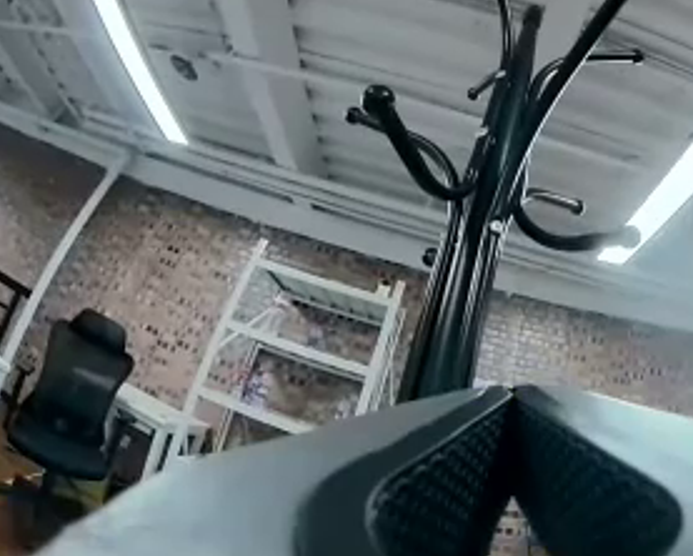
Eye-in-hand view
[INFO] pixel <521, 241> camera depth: 256.7 cm.
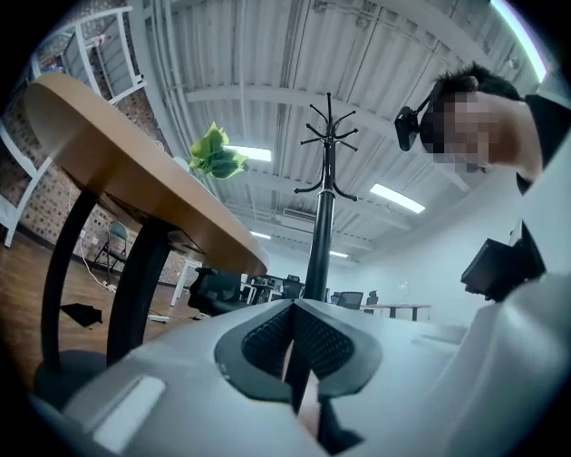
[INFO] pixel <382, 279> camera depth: 333.7 cm.
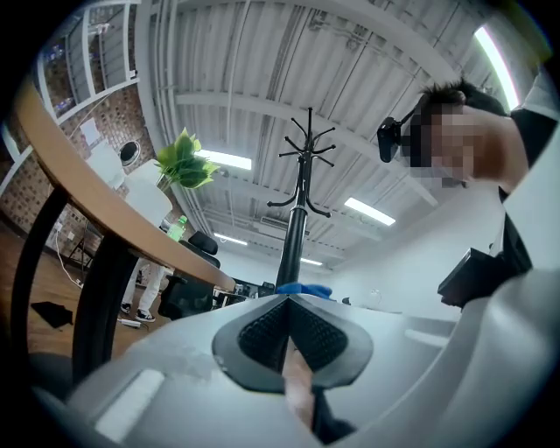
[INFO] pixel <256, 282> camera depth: 476.7 cm.
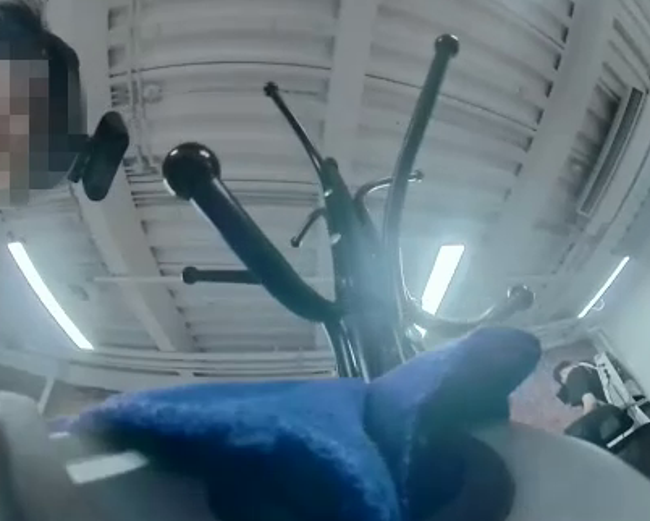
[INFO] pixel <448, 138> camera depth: 156.4 cm.
